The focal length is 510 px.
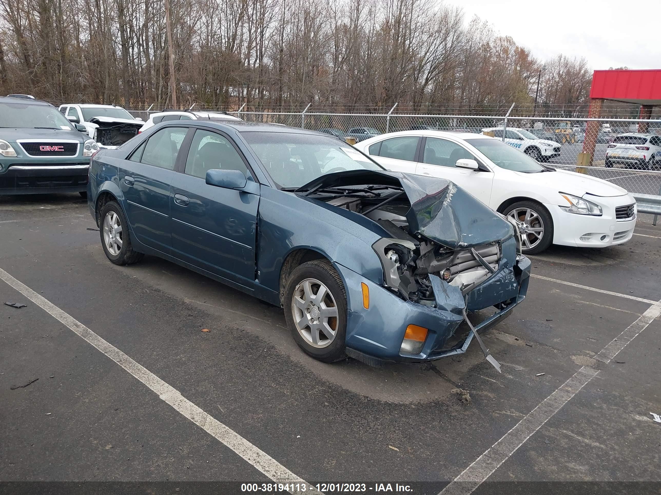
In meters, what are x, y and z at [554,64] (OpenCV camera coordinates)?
(34.61, -28.26, 78.50)

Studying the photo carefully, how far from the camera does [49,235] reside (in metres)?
7.10

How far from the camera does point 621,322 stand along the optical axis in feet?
15.8

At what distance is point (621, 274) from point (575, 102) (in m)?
70.2

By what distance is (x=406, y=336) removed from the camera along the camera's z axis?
317 centimetres

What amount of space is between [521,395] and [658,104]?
33.7 meters

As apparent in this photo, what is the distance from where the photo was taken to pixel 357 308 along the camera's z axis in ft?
10.8

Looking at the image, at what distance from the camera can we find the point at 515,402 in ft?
10.8

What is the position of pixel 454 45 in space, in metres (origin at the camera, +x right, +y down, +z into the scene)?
(9.27, -15.14, 37.94)

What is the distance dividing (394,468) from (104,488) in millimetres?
1402

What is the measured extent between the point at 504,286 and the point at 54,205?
8573 mm

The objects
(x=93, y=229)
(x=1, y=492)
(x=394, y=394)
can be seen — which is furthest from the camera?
(x=93, y=229)

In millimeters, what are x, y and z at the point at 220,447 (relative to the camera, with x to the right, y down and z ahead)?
(-587, 1068, 2705)

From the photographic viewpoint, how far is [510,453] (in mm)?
2779

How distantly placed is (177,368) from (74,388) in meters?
0.64

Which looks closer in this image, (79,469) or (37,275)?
(79,469)

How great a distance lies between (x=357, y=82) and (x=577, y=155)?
24744 mm

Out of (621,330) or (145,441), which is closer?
(145,441)

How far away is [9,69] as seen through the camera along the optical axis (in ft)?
103

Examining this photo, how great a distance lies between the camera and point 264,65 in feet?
114

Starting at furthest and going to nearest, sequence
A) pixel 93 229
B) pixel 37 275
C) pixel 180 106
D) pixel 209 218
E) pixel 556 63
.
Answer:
pixel 556 63, pixel 180 106, pixel 93 229, pixel 37 275, pixel 209 218

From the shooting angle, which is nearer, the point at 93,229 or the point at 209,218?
the point at 209,218

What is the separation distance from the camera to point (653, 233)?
920 cm
